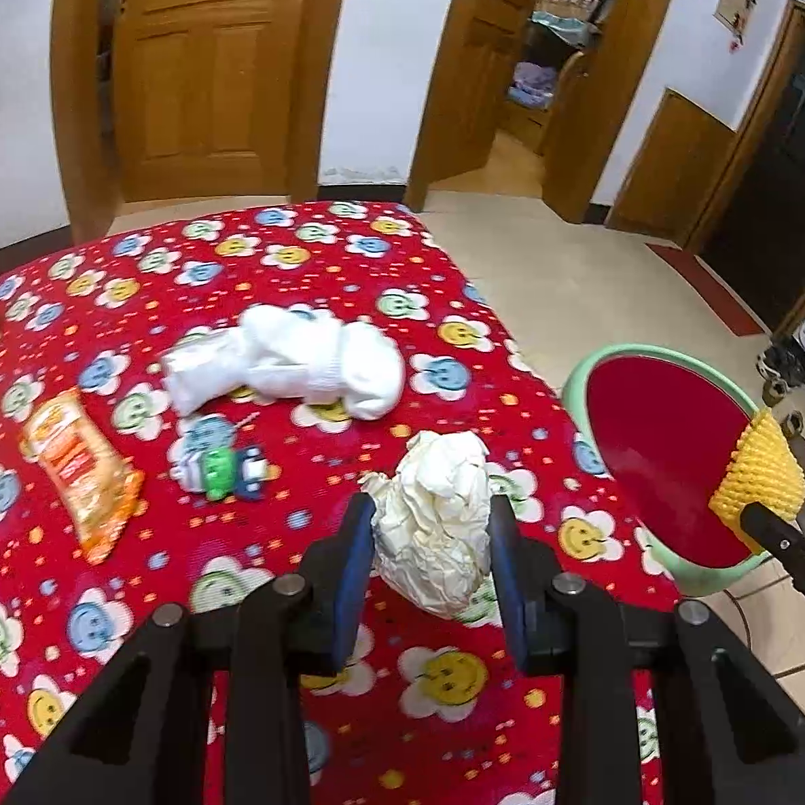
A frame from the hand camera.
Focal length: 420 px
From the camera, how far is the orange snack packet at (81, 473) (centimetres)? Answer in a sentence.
In camera coordinates, the orange snack packet at (81, 473) has a depth of 14.7 cm.
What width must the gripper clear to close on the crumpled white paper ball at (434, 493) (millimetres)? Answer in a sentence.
The crumpled white paper ball at (434, 493) is roughly 30 mm across.
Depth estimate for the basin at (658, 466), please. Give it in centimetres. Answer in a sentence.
The camera sees the basin at (658, 466) at a depth of 45.3 cm.
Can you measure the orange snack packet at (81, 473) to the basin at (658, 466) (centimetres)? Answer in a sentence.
A string stretched from the orange snack packet at (81, 473) to the basin at (658, 466) would measure 54.2 cm.
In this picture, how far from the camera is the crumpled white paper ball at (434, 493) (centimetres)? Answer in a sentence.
Along the camera's viewing axis, the crumpled white paper ball at (434, 493) is 10.3 cm out.
